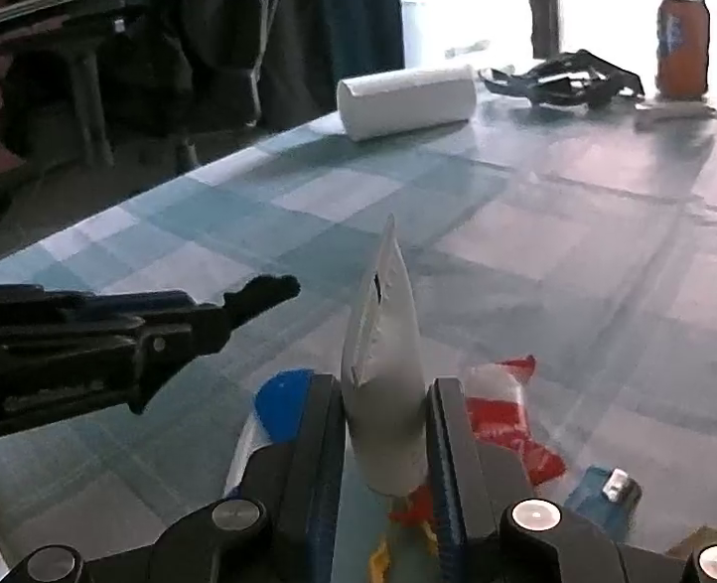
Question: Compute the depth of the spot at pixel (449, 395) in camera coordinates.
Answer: Approx. 11.1 centimetres

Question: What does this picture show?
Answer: A robot gripper holds a pale, pointed object above a table with a checked cloth, with various items scattered around.

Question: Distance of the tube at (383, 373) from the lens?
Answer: Approx. 11.4 centimetres

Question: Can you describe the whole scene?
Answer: A dark gripper is holding a whitish, pointed object over a table covered with a blue-green and white checked cloth, and another dark mechanical arm reaches in from the left. Near the gripper are a blue round-edged item, a red and clear wrapper and a small blue item with a shiny metallic part. At the far end of the table are a white cylinder, a tangled black object and an orange can, with dark furniture and a bright area behind.

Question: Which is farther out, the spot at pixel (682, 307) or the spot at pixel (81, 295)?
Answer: The spot at pixel (682, 307)

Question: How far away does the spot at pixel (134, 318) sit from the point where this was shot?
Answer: Approx. 20.8 centimetres

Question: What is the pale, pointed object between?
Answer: The two gripper fingers.

